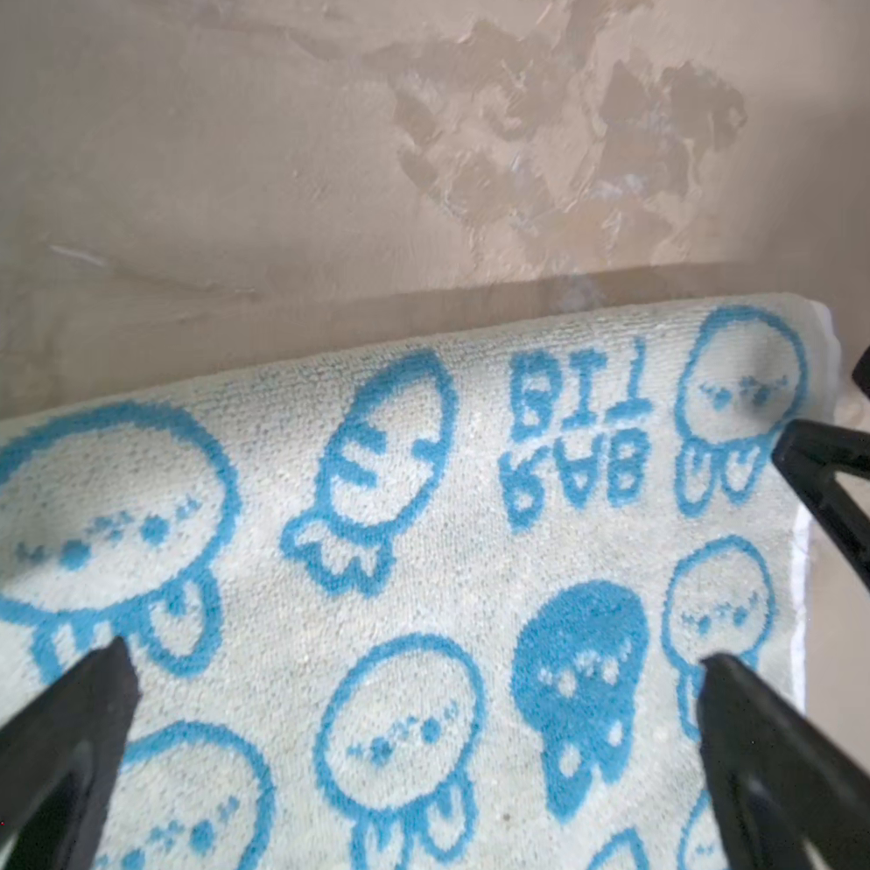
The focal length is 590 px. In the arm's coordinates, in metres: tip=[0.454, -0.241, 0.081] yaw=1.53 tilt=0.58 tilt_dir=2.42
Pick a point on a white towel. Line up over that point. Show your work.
White towel: pixel (419, 557)
Spot straight below the gripper: (314, 556)
Gap right in the picture ≈ 0.030 m
Gap up in the picture ≈ -0.005 m
Picture right, in the arm's axes = (cos(yaw), sin(yaw)) = (cos(1.53), sin(1.53)) = (0.041, 0.999)
Picture up, in the arm's axes = (-sin(yaw), cos(yaw)) = (-0.999, 0.041)
Move = gap right × picture right + gap up × picture up = 0.030 × (0.041, 0.999) + (-0.005) × (-0.999, 0.041) = (0.006, 0.030) m
Target = tip + move = (0.454, -0.241) + (0.006, 0.030) = (0.460, -0.211) m
Distance to move = √(0.006² + 0.030²) = 0.031 m
Lined up to begin with (within 0.02 m)? 0.031 ≥ 0.02, so no
